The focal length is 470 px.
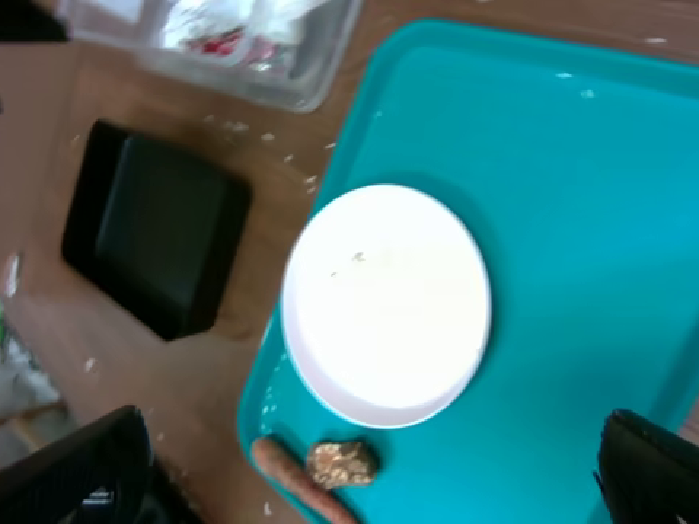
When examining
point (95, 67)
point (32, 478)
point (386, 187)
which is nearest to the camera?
point (32, 478)

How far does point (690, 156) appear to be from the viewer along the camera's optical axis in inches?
10.67

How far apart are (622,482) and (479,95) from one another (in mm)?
317

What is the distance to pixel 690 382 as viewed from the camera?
257 mm

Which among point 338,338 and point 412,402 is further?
point 338,338

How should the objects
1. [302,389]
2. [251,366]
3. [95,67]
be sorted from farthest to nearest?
1. [95,67]
2. [251,366]
3. [302,389]

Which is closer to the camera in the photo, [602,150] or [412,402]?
[602,150]

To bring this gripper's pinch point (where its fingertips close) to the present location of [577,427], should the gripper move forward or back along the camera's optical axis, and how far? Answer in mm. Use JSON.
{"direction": "forward", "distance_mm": 203}

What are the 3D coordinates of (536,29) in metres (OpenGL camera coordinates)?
(0.135, 0.168, -0.332)

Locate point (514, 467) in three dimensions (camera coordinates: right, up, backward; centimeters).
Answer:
(11.4, -14.2, -31.8)

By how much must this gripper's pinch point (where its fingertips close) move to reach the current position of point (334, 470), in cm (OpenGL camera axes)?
(-1.6, -13.2, -28.2)

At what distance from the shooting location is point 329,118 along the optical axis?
435 mm

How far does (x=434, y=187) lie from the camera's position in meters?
0.37

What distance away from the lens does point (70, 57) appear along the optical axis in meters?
0.71

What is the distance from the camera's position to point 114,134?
609 mm

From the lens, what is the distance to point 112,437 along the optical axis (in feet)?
0.28

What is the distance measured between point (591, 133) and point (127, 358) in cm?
55.8

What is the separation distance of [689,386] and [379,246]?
0.23 meters

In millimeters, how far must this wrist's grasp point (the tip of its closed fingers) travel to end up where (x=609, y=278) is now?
257

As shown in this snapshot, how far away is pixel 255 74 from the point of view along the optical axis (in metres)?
0.46

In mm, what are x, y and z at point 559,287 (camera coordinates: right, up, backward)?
(141, -17, -310)

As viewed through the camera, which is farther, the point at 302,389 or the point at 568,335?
the point at 302,389

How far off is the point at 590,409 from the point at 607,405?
0.036 ft

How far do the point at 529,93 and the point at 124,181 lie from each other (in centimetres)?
50.5

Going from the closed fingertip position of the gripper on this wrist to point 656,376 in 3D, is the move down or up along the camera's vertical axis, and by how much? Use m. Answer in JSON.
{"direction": "down", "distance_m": 0.035}

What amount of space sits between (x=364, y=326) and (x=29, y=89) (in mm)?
644

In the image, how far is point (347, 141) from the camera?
0.41 meters
